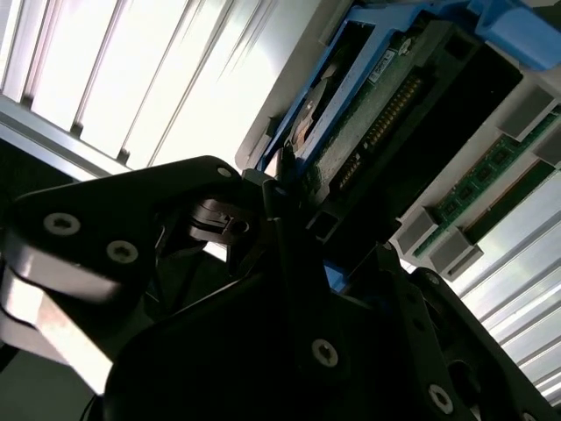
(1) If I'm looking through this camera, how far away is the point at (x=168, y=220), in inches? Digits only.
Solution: 3.9
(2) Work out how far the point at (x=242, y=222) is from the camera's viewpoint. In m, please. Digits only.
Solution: 0.110
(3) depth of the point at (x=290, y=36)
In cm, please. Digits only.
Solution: 22.7
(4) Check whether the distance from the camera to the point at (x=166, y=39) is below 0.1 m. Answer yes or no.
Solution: No
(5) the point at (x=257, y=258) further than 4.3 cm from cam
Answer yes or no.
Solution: Yes
